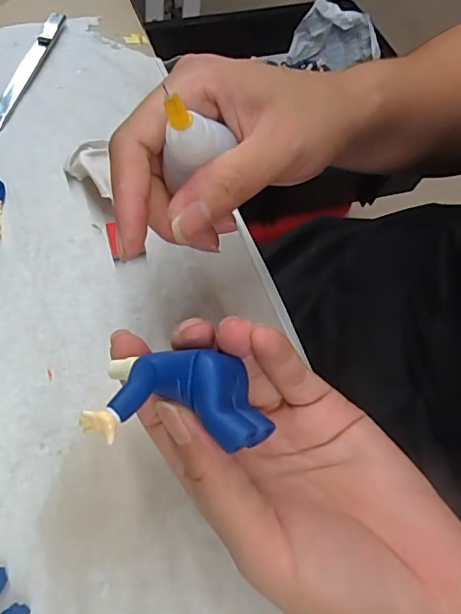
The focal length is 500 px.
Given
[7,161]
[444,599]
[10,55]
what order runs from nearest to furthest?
1. [444,599]
2. [7,161]
3. [10,55]

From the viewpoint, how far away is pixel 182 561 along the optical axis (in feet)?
0.672

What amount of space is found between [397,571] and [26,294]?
0.194 metres

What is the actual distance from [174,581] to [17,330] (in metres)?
0.130

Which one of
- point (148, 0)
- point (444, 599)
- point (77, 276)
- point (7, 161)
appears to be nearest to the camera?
point (444, 599)

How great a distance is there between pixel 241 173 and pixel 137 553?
15.3 cm

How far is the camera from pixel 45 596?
19.1 cm

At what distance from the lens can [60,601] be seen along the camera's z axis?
0.628ft

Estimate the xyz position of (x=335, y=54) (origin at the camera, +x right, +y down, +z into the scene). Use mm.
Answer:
(146, -371, 716)

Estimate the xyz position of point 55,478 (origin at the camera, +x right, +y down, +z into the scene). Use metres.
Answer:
(-0.076, 0.072, 0.210)

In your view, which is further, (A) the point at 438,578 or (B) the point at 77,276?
(B) the point at 77,276

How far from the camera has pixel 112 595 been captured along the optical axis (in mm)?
195

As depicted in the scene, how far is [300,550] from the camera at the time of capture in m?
0.155

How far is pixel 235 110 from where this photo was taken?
0.576ft

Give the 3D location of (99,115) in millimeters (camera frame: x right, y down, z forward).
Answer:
(-91, -131, 315)

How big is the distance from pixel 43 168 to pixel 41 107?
54 millimetres

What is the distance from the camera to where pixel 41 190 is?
0.912ft

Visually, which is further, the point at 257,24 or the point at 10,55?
the point at 257,24

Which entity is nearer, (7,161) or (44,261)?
(44,261)

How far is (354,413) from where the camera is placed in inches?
7.49

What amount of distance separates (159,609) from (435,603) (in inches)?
3.76

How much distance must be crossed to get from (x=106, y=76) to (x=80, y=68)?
0.020 m

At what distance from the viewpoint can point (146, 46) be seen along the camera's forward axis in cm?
35.6
